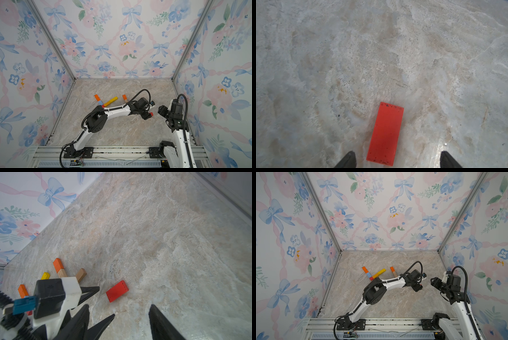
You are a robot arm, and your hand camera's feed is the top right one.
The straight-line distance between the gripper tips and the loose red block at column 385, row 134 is 4.4 cm.
